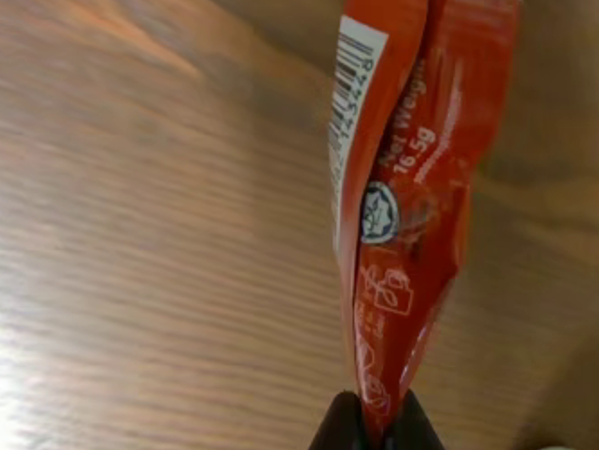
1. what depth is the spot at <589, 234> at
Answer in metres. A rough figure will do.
0.25 metres
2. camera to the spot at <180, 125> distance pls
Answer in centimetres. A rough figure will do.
19 centimetres
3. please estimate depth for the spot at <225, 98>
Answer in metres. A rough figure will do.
0.19 metres
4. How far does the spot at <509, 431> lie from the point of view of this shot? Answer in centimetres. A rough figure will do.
26 centimetres
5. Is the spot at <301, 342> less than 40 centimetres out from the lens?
Yes
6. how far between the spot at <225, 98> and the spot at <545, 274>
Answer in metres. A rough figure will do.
0.16 metres
